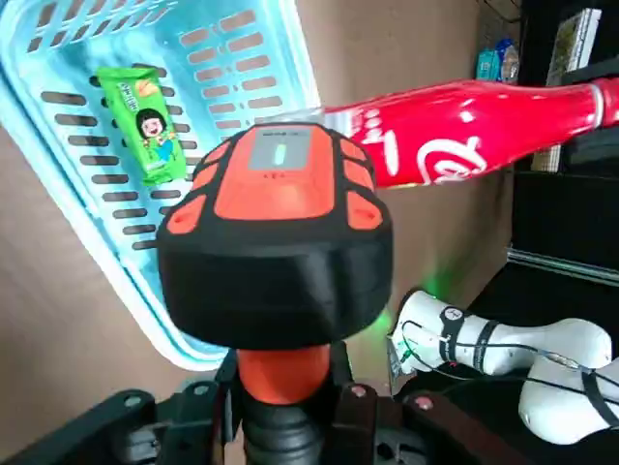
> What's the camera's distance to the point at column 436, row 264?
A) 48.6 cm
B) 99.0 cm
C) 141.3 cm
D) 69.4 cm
B) 99.0 cm
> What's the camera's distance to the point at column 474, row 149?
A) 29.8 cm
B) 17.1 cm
B) 17.1 cm
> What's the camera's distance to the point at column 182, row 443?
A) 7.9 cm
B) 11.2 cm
A) 7.9 cm
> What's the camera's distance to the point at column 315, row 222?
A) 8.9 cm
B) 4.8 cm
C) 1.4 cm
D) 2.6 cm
A) 8.9 cm
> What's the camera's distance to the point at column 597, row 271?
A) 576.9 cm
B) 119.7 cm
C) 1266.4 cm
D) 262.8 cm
B) 119.7 cm
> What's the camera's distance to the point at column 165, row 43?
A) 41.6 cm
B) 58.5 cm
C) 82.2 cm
A) 41.6 cm
